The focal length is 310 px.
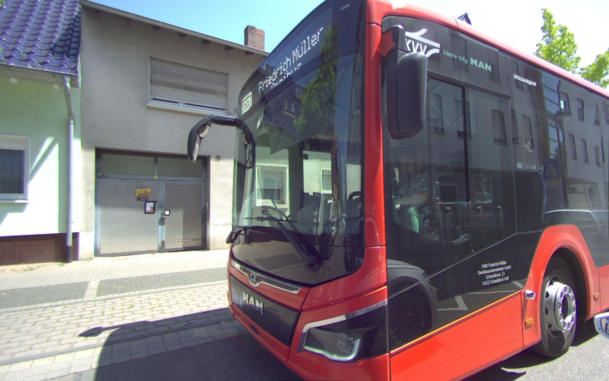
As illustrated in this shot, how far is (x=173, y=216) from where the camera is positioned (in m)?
9.21

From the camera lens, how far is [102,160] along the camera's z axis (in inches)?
324

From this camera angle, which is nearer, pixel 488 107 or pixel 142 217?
pixel 488 107

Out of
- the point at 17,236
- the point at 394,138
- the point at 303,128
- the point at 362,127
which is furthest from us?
the point at 17,236

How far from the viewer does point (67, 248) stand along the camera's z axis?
753cm

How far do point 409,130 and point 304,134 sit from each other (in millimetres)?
1333

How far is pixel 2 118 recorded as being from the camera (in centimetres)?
694

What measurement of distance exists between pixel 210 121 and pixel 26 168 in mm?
4434

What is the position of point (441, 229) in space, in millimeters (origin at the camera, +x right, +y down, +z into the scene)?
(1077, 283, 2503)

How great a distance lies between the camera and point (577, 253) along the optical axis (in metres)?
3.57

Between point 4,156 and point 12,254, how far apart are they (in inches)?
86.1

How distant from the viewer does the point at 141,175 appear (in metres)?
8.72

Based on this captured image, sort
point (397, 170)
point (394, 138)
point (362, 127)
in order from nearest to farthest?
point (397, 170) < point (394, 138) < point (362, 127)

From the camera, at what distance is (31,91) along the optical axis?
721cm

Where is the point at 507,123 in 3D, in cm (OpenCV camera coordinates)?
(179, -59, 279)

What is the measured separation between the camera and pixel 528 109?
11.0ft

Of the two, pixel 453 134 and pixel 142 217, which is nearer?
pixel 453 134

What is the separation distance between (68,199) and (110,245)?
5.00 ft

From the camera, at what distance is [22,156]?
721cm

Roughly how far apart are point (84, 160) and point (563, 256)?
9477 mm

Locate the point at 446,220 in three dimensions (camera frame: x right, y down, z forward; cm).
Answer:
(124, 24, 276)

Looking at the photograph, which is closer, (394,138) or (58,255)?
(394,138)

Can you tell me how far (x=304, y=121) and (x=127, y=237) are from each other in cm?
746
